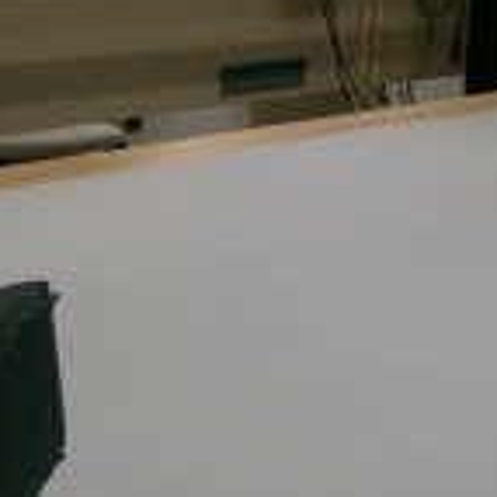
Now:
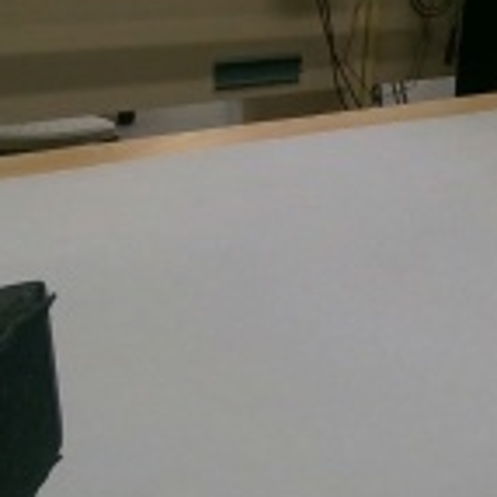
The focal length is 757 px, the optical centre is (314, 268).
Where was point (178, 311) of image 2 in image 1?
[187, 317]
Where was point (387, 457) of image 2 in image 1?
[398, 461]
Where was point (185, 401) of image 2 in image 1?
[195, 408]
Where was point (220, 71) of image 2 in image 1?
[226, 75]
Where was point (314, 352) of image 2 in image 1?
[323, 357]
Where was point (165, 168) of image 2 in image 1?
[171, 174]
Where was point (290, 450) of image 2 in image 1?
[300, 456]
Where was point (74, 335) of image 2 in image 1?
[83, 343]
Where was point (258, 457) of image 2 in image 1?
[269, 463]
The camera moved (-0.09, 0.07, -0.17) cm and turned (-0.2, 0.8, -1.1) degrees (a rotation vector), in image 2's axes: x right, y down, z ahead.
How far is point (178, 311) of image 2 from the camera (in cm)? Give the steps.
Match in image 1: (187, 317)
Lens distortion: small
Without the rotation = (187, 317) rotated by (0.2, -0.8, 1.1) degrees = (175, 312)
Parallax in x = 175 - 178 = -3 px, too small to triangulate
Estimated depth ~ 31.0 cm
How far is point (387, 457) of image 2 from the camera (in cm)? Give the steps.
Match in image 1: (398, 461)
Lens distortion: small
Without the rotation = (398, 461) rotated by (0.2, -0.8, 1.1) degrees = (384, 459)
Parallax in x = 384 - 387 = -3 px, too small to triangulate
Estimated depth ~ 23.8 cm
